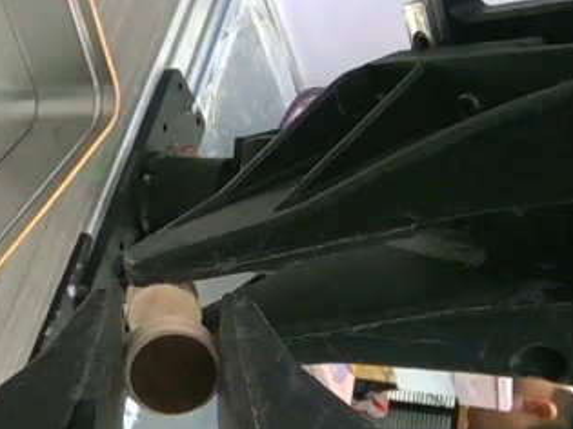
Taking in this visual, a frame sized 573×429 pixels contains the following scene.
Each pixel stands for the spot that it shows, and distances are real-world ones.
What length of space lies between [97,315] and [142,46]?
454 mm

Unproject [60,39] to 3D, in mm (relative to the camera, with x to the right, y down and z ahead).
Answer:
(-116, -90, 390)

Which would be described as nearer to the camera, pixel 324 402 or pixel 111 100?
pixel 324 402

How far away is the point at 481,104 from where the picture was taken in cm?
16.7

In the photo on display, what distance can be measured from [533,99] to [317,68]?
0.724 meters

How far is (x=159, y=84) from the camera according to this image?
561 mm

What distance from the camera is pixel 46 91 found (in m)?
0.411

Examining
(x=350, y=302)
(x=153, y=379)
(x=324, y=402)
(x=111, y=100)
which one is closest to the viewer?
(x=324, y=402)

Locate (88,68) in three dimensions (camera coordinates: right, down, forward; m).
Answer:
(-0.103, -0.076, 0.397)

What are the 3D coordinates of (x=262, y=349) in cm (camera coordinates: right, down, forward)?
(-0.4, 1.8, 10.7)

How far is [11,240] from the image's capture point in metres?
0.330

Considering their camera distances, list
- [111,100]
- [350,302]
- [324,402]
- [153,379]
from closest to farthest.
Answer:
[324,402], [153,379], [350,302], [111,100]

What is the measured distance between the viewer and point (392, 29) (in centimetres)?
79.0

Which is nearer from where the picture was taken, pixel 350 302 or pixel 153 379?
pixel 153 379

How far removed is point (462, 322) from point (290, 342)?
3.4cm

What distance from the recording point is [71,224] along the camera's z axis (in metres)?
0.469

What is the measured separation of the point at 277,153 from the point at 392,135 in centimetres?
2.9

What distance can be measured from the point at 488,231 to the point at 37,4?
0.286 metres

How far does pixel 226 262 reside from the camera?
0.526ft

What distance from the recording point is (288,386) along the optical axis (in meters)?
0.095

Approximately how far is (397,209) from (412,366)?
34 mm

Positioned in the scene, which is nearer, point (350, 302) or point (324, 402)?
point (324, 402)

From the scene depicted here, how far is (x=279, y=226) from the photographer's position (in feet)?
0.514
